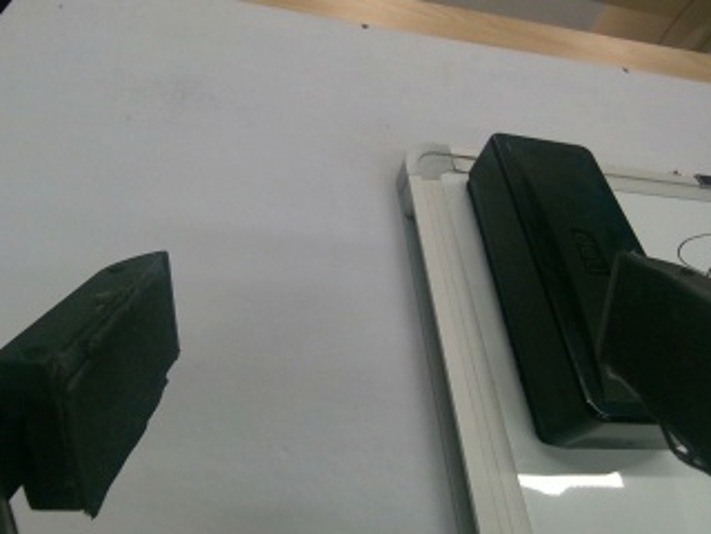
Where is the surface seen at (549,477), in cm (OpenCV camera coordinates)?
(6.2, 6.7, 15.6)

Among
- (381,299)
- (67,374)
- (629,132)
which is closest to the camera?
(67,374)

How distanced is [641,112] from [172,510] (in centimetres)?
36.0

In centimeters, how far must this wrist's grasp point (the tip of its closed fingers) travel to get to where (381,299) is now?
8.1

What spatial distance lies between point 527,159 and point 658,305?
128 mm

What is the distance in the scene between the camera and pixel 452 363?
168 mm

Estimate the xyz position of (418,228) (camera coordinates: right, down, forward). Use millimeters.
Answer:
(26, -16, 203)

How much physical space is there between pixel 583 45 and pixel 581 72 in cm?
7.5

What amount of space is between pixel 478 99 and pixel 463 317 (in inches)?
6.81

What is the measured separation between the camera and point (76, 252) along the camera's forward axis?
0.174 meters

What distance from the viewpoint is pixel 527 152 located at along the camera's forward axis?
0.206 m

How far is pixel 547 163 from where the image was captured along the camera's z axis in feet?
0.668

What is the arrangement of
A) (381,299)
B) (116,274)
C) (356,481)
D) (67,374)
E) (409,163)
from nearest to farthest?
(67,374) → (116,274) → (356,481) → (381,299) → (409,163)

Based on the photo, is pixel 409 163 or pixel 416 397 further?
pixel 409 163

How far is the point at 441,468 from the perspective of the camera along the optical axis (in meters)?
0.157

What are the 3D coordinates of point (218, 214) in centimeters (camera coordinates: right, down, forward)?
(-5.7, -2.2, 20.0)

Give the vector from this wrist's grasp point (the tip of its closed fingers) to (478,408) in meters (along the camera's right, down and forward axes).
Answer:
(0.035, 0.044, 0.048)

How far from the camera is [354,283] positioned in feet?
0.637

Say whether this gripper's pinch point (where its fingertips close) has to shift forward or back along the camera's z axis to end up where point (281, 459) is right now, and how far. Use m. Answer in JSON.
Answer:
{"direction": "forward", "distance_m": 0.036}

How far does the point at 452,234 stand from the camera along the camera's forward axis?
0.677 feet

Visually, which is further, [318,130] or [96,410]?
[318,130]

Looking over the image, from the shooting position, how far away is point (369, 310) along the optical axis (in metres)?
0.188

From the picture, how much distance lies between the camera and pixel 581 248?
17.7cm

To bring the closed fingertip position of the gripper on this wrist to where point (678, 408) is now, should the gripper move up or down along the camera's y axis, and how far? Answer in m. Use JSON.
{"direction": "down", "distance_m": 0.022}

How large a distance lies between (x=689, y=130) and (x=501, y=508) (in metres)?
0.309

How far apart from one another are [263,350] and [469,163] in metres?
0.137

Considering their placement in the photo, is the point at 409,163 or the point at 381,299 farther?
the point at 409,163
